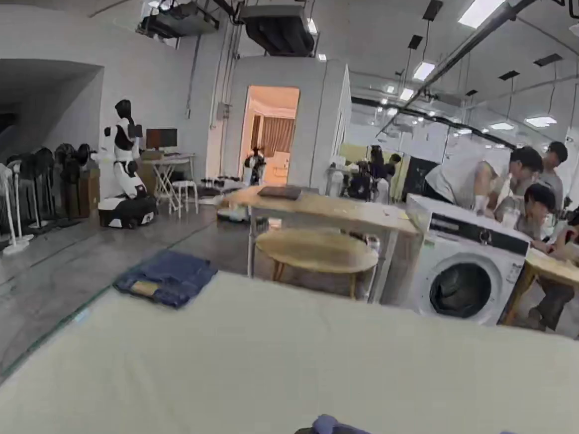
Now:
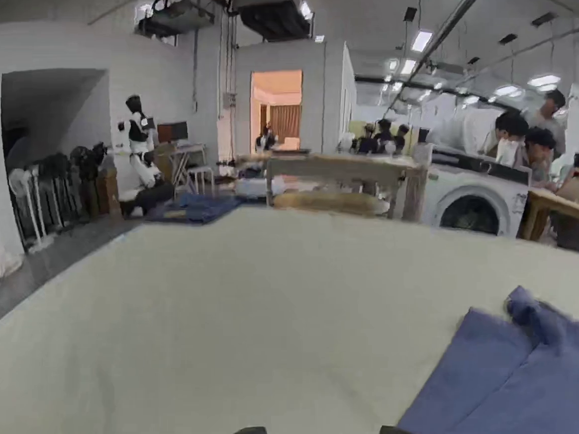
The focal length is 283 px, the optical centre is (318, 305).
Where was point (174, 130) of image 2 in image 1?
[164, 136]
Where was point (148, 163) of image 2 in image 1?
[132, 172]
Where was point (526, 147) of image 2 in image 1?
[525, 202]
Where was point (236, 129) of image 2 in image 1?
[227, 141]
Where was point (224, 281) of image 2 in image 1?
[199, 428]
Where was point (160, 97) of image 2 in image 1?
[153, 101]
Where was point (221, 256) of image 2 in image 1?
[194, 376]
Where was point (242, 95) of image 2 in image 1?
[237, 107]
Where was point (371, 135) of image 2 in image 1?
[364, 171]
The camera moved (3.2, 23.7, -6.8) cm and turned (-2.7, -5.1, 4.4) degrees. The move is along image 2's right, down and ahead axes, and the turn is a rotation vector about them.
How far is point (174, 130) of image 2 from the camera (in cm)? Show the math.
Match in image 1: (164, 136)
Lens distortion: too large to triangulate
Depth ≈ 401.1 cm
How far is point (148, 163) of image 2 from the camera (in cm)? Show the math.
Match in image 1: (132, 172)
Lens distortion: too large to triangulate
Depth ≈ 277.9 cm
